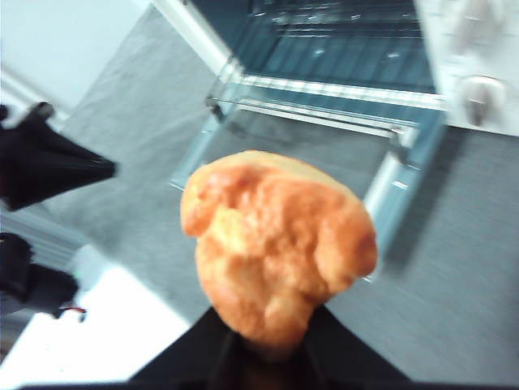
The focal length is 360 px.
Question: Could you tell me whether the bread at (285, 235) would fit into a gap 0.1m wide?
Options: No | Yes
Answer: Yes

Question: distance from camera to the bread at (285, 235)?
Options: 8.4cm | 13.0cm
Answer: 8.4cm

